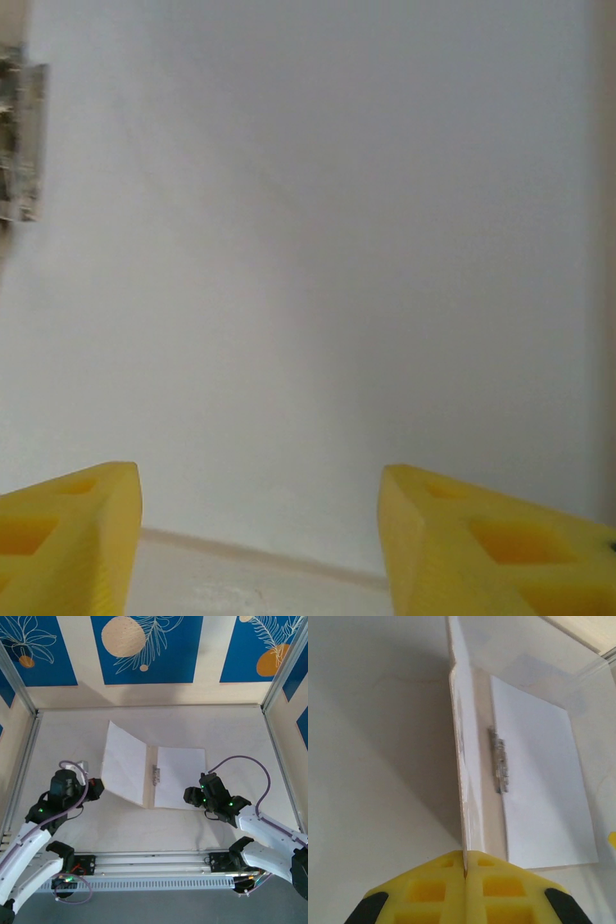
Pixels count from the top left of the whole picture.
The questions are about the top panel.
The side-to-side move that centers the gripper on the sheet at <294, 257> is 1.1 cm to the right.
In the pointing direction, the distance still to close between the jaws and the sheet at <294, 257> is 8.5 cm.
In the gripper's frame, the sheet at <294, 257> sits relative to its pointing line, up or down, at 1.3 cm up.
